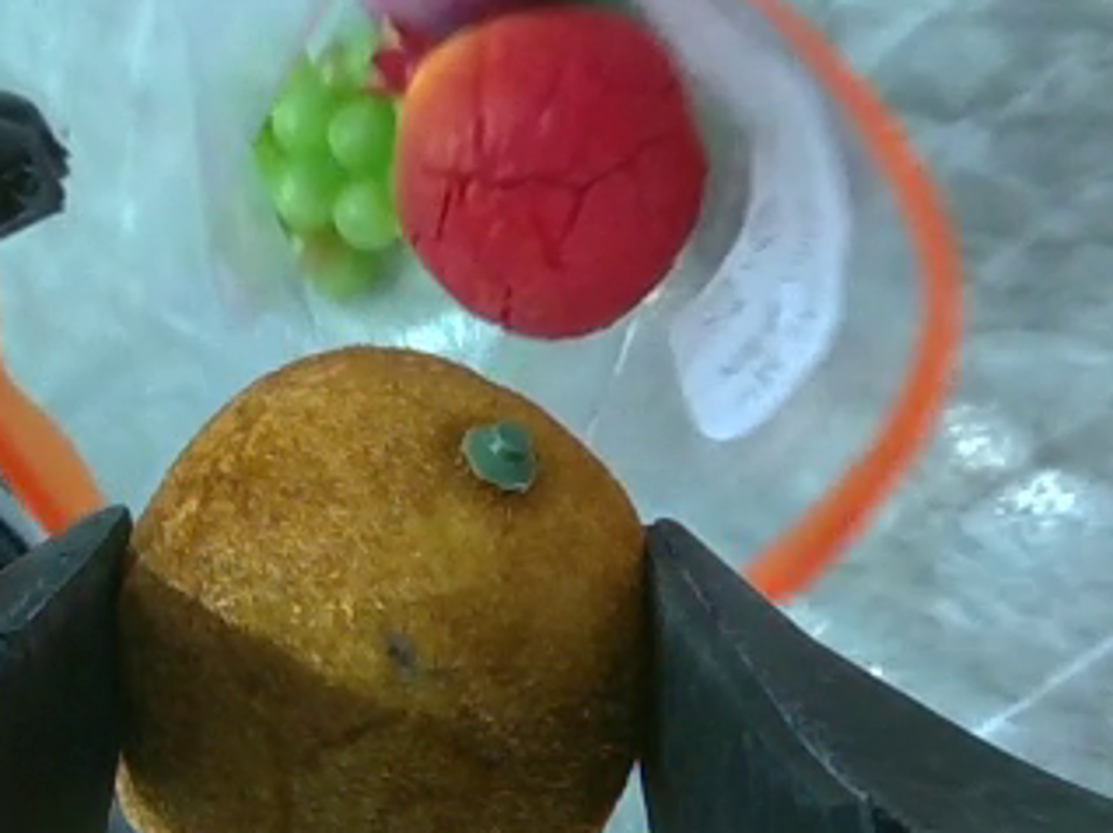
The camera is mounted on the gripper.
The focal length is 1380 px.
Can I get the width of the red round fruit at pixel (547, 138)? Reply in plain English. For the red round fruit at pixel (547, 138), the width is 6.3 cm.
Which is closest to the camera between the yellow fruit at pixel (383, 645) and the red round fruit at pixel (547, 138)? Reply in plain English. In this photo, of the yellow fruit at pixel (383, 645) and the red round fruit at pixel (547, 138), the one closer to the camera is the yellow fruit.
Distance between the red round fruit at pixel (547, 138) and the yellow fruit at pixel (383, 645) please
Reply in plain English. The segment joining the red round fruit at pixel (547, 138) and the yellow fruit at pixel (383, 645) has a length of 16.7 cm.
